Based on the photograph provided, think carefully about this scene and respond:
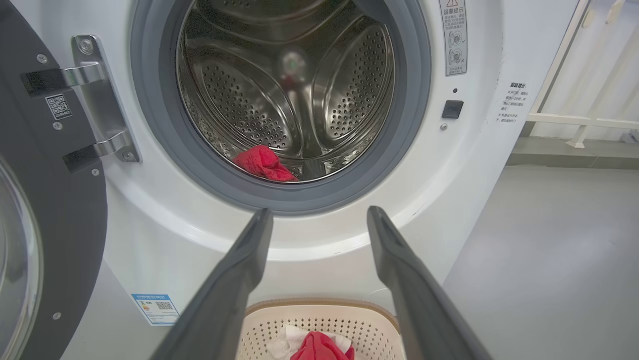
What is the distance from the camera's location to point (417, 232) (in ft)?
1.206

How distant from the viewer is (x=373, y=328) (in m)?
0.409

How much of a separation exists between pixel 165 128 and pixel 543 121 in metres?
1.700

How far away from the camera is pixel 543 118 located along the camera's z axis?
1.227 m

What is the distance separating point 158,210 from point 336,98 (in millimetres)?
419

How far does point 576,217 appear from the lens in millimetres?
835

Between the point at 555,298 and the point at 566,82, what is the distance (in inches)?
46.41

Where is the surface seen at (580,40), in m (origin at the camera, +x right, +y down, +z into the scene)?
(1.230, -0.634, 1.048)

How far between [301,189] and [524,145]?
1.365m

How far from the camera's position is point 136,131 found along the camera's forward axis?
27.4 cm

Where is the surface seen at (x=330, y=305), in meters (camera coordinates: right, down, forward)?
(0.020, 0.222, 0.411)

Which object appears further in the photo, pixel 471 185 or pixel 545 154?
pixel 545 154

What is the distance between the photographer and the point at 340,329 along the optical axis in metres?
0.420

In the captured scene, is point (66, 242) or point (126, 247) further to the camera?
point (126, 247)

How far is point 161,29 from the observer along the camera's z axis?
225mm

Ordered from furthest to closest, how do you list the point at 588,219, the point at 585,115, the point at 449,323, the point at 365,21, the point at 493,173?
the point at 585,115 > the point at 588,219 > the point at 365,21 > the point at 493,173 > the point at 449,323

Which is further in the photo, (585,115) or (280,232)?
(585,115)

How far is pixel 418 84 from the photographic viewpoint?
26.5 cm

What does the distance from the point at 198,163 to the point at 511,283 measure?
77.9 cm

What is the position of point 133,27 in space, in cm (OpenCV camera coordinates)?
(-17.9, -14.2, 22.3)

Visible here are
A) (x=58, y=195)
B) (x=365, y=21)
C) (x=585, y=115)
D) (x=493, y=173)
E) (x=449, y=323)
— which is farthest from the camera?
(x=585, y=115)

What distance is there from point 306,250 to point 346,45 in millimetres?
408

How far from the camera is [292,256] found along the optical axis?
38.8 centimetres
